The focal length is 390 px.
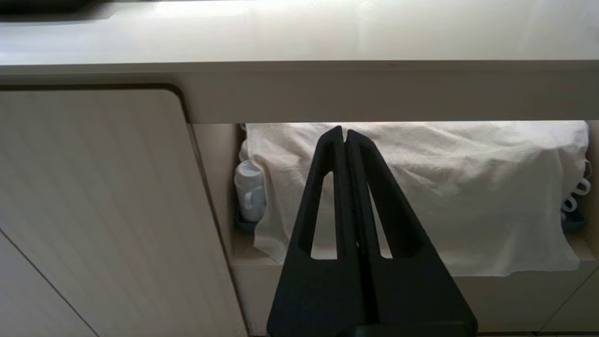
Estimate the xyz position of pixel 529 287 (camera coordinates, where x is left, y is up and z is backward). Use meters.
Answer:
(-0.545, -0.284, -0.911)

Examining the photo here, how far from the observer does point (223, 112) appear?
0.554m

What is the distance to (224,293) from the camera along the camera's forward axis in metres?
0.903

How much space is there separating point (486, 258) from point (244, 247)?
1.733 feet

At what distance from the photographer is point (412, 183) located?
2.661 ft

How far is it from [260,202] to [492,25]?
0.535m

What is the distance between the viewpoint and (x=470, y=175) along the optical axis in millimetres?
796

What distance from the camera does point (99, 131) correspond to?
1.866ft

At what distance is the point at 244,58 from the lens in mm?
501

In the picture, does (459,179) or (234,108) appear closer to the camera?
(234,108)

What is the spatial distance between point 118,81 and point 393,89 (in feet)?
1.206

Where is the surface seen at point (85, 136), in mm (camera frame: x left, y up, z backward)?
(313, 48, -575)

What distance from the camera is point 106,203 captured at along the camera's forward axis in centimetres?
68.3

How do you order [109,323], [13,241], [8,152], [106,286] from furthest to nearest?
[109,323]
[106,286]
[13,241]
[8,152]

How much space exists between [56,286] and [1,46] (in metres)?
0.573

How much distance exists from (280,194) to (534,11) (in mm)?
562

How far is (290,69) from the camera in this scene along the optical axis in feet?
1.645

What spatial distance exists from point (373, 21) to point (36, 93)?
1.580ft

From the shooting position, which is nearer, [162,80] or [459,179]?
[162,80]

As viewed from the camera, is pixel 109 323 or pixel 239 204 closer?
pixel 239 204

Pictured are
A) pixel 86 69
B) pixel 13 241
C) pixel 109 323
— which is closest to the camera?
pixel 86 69

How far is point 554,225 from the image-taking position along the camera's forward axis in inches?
31.75

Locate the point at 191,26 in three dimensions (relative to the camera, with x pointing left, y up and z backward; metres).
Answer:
(0.160, 0.211, -0.575)
